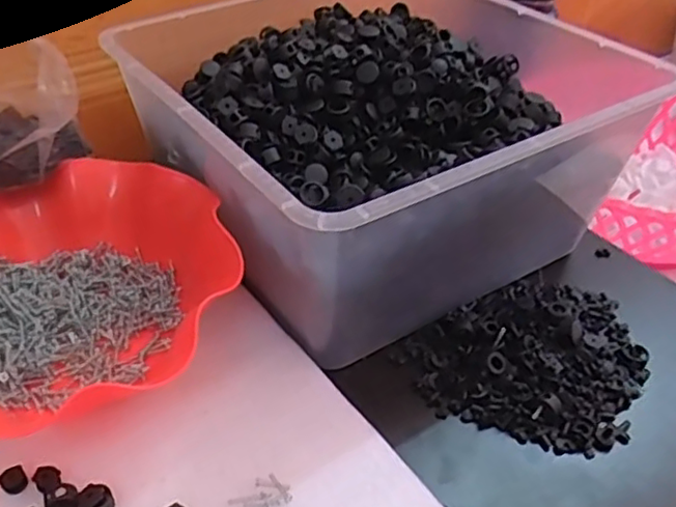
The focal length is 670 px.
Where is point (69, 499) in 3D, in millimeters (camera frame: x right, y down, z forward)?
(-139, 127, 328)

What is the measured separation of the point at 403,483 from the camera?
350mm

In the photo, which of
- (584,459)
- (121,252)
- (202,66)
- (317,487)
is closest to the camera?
(317,487)

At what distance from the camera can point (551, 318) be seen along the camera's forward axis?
449 millimetres

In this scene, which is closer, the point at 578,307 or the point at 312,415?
the point at 312,415

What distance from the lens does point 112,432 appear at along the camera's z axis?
372 mm

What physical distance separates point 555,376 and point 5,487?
1.061 feet

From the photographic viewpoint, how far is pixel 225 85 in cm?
47.4

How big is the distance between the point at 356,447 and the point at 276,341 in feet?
0.308

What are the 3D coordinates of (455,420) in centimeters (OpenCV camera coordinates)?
(7.1, 10.2, 40.4)

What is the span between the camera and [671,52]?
99.6 centimetres

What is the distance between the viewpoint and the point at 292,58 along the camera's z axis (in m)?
0.499

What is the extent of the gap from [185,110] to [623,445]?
1.066 ft

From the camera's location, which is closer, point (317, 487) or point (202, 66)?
point (317, 487)

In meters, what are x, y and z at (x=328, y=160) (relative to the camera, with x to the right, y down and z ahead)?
(-0.007, -0.064, 0.473)

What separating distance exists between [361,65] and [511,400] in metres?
0.261

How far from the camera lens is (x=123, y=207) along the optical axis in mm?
474

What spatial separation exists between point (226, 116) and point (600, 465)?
32.1cm

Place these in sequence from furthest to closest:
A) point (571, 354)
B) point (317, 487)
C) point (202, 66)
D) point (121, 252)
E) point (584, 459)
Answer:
point (202, 66)
point (121, 252)
point (571, 354)
point (584, 459)
point (317, 487)

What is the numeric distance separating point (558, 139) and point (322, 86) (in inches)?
7.01

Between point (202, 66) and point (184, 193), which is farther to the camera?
point (202, 66)

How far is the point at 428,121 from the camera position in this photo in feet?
1.598

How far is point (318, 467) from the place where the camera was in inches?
14.12
